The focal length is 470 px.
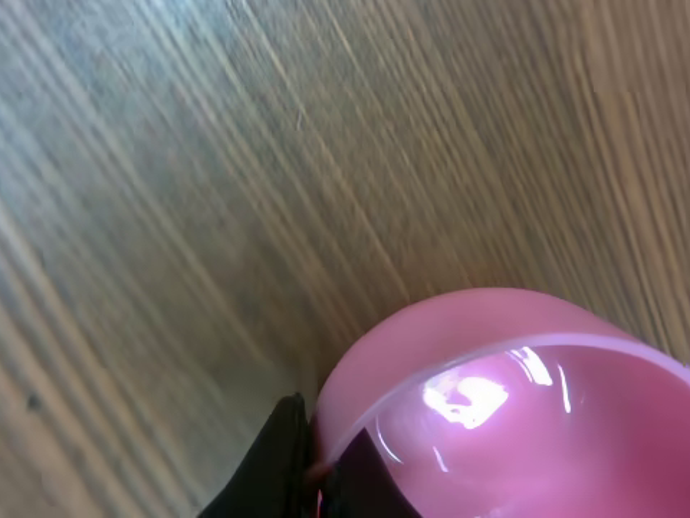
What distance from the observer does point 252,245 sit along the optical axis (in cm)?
10.0

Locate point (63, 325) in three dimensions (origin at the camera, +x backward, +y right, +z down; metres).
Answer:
(-0.095, -0.060, 0.014)

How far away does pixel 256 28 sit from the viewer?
93mm

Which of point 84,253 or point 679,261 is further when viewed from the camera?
point 679,261

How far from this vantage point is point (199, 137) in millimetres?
94

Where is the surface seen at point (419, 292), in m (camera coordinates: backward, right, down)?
(-0.110, 0.017, 0.008)

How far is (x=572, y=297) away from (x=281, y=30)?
0.094m

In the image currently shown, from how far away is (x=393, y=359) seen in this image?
0.083 meters

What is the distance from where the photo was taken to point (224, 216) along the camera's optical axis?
0.322 feet

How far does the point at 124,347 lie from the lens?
3.88 inches

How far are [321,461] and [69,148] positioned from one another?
76 mm

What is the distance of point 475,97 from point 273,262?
0.058 m

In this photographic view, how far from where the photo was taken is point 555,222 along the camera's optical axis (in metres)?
0.115

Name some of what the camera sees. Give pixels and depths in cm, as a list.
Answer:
- pink scoop (534, 417): 11.1 cm

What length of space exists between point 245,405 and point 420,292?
0.048 metres

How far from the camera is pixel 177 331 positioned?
10.0cm
